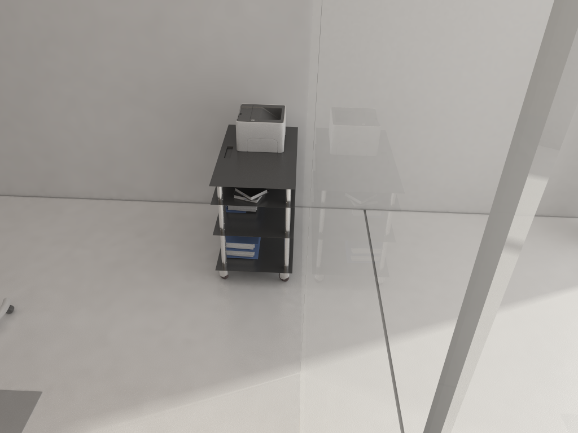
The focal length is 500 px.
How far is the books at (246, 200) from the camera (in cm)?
345.7
